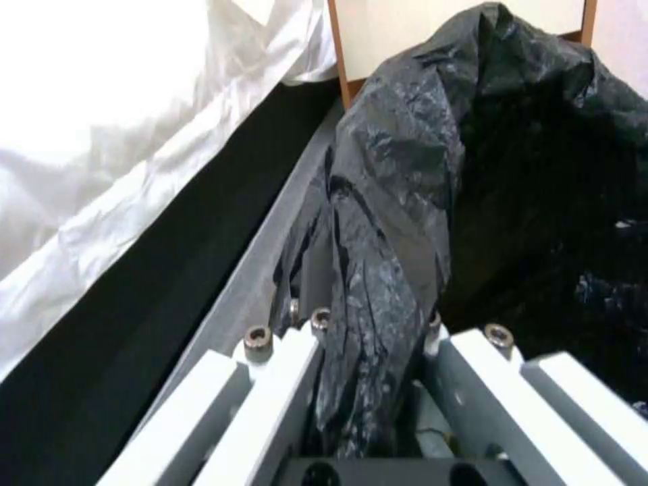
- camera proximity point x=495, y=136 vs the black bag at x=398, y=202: the black bag at x=398, y=202
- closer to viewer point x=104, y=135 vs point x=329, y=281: point x=329, y=281
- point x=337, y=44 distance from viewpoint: 595 mm
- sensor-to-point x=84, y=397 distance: 280 mm
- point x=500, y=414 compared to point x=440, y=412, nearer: point x=500, y=414
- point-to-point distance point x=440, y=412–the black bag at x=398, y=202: 48 mm
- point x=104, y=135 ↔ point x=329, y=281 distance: 222 mm
